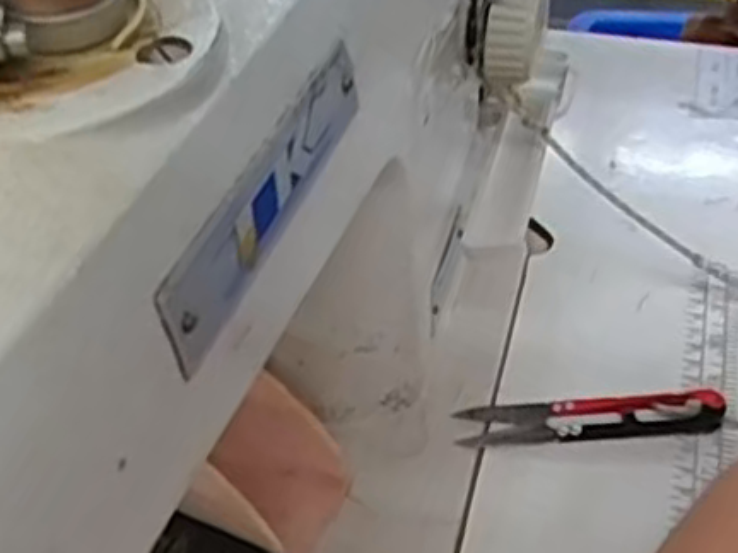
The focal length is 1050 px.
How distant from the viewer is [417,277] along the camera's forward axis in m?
0.398

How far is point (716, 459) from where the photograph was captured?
412 millimetres

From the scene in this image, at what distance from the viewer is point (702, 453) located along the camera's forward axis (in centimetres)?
41.4

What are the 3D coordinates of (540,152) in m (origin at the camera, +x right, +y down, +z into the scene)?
(0.074, -0.053, 0.453)

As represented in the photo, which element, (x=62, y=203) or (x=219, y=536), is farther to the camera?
(x=219, y=536)

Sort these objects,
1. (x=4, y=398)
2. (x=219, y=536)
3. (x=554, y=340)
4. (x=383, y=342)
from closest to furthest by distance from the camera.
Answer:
(x=4, y=398) → (x=219, y=536) → (x=383, y=342) → (x=554, y=340)

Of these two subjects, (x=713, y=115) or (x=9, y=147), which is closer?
(x=9, y=147)

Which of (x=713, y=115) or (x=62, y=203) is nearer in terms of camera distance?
(x=62, y=203)

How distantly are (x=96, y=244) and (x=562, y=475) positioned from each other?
26.8 cm

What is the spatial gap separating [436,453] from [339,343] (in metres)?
0.062

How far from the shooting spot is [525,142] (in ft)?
1.496

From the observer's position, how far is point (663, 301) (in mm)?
477

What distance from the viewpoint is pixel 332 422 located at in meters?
0.427

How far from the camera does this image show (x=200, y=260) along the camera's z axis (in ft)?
0.704

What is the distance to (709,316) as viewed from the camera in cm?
47.1

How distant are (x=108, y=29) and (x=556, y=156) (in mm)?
261

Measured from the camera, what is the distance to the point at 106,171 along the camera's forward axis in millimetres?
195

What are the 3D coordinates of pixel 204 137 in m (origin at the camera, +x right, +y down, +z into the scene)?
(-0.034, -0.029, 0.218)

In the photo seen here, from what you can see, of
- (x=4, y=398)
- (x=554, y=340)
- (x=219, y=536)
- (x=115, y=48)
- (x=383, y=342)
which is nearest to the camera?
(x=4, y=398)

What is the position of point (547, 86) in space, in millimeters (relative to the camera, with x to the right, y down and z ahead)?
(107, -115, 630)

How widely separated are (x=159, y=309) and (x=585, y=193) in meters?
0.300

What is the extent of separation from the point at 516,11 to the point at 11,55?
235 mm
